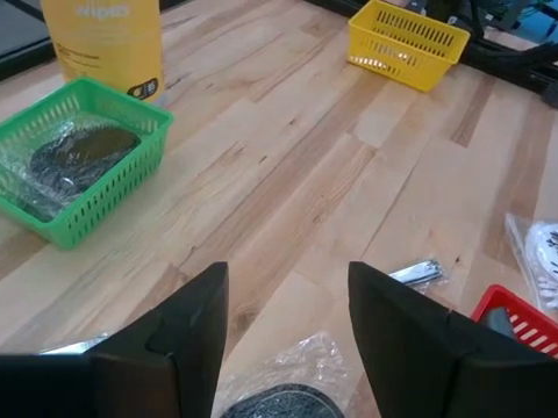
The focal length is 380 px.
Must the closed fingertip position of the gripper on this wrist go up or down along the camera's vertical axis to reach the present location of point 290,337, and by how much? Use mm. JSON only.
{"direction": "down", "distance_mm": 78}

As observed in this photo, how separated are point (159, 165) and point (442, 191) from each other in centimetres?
30.2

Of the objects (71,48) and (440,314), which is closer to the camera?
(440,314)

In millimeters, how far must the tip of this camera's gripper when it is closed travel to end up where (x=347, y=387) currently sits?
198

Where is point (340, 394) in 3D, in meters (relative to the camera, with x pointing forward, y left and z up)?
(0.266, -0.043, -0.131)

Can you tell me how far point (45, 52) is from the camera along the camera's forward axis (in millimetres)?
451

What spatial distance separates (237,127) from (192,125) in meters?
0.051

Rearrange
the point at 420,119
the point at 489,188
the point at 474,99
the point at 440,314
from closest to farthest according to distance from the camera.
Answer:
the point at 440,314, the point at 489,188, the point at 420,119, the point at 474,99

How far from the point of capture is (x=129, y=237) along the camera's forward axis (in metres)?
0.317

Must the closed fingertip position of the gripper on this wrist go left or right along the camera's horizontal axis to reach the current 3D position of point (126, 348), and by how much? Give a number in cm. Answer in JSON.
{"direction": "left", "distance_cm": 2.8}

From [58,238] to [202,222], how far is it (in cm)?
11.8

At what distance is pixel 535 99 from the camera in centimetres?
58.1

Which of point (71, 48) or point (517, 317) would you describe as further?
point (71, 48)

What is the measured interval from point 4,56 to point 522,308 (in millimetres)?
574

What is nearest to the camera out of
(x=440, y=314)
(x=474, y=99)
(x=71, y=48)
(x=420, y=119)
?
(x=440, y=314)

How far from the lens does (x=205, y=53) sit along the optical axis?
52.0 cm

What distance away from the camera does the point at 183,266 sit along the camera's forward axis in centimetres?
30.9

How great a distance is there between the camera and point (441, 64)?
0.501 m

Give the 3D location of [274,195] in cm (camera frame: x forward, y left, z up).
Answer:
(37.5, 0.5, 1.3)

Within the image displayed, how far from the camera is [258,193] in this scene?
37.4 cm

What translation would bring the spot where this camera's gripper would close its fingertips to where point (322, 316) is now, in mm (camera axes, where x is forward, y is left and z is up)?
(193, -30, -66)

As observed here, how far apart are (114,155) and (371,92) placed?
358 millimetres

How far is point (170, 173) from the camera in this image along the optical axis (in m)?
0.371

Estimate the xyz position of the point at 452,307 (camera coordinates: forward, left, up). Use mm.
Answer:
(327, -148, -84)

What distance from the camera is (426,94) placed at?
0.541 m

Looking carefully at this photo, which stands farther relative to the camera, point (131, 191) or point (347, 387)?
point (131, 191)

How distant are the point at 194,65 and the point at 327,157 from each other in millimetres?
227
